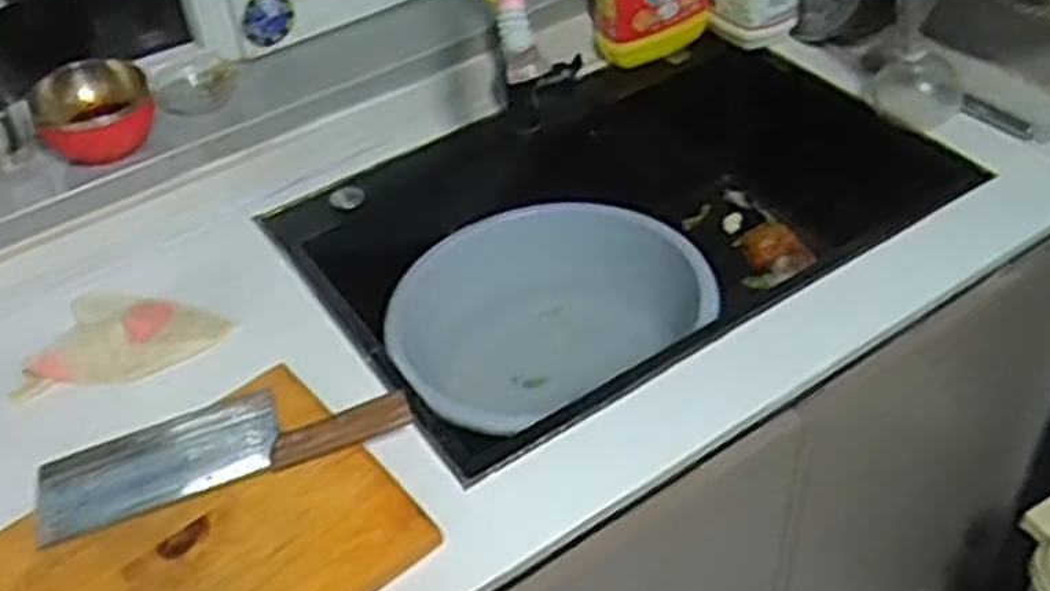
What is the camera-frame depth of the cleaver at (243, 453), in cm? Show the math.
Edges: (34, 512), (402, 391)
Actual size across the view ≈ 33.1 cm
Size in the image = sqrt((402 - 34)^2 + (512 - 391)^2) = 387 px
Focal length ≈ 1040 px
Depth = focal length * actual size / size in the image = 1040 * 33.1 / 387 = 89.0 cm
